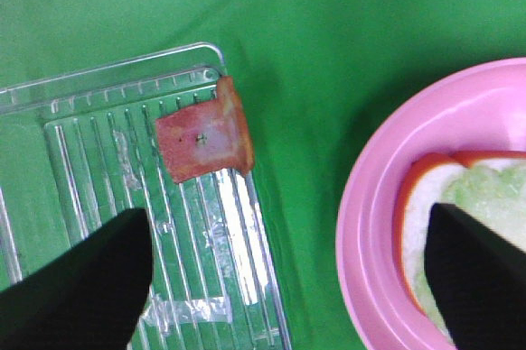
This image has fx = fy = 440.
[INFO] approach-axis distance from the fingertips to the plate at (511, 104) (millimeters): 140
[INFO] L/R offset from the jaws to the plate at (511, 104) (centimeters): right 13.0
